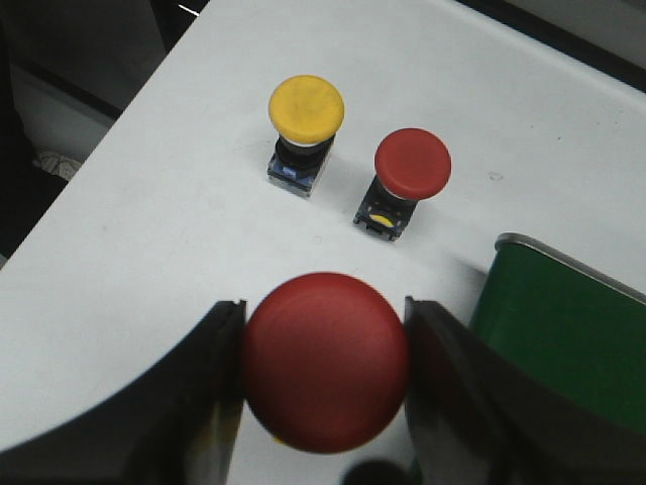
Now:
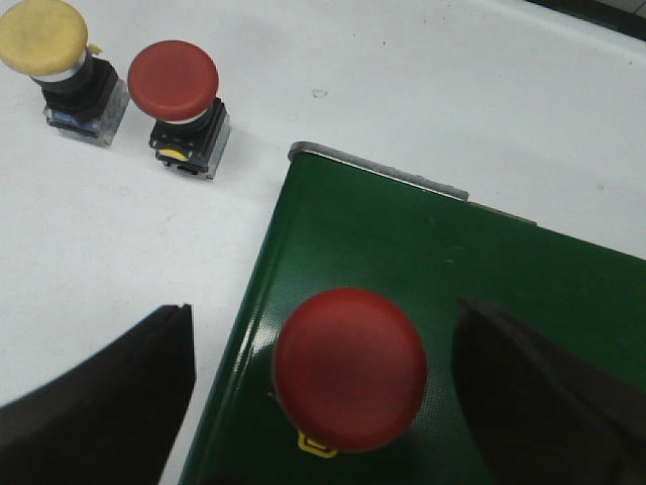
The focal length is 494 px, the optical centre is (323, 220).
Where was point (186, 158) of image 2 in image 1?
[392, 225]
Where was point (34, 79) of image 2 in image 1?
[288, 141]
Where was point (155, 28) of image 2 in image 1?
[356, 97]
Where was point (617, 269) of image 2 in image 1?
out of view
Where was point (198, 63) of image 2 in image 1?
[439, 155]
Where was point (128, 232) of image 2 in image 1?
hidden
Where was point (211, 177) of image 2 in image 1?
[393, 240]
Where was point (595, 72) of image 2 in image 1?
out of view
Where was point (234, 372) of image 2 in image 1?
hidden
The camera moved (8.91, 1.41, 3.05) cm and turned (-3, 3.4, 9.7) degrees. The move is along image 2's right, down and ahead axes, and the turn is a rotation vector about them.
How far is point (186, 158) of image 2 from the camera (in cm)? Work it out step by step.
Match in image 1: (392, 225)
Lens distortion: small
Without the rotation = (392, 225) rotated by (3, -3.4, -9.7) degrees = (360, 190)
Parallax in x = 360 - 186 = 174 px
Pixels from centre = 360 - 323 = 37 px
Depth = (focal length · move right - pixels from centre · move ahead) / parallax = (494 · 8.91 - 37 · 3.05) / 174 = (4401.54 - 112.85) / 174 = 4288.69 / 174 = 24.6 cm
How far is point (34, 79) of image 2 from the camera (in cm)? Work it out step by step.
Match in image 1: (288, 141)
Lens distortion: small
Without the rotation = (288, 141) rotated by (3, -3.4, -9.7) degrees = (243, 123)
Parallax in x = 243 - 34 = 209 px
Pixels from centre = 243 - 323 = -80 px
Depth = (focal length · move right - pixels from centre · move ahead) / parallax = (494 · 8.91 - (-80) · 3.05) / 209 = (4401.54 - (-244)) / 209 = 4645.54 / 209 = 22.2 cm
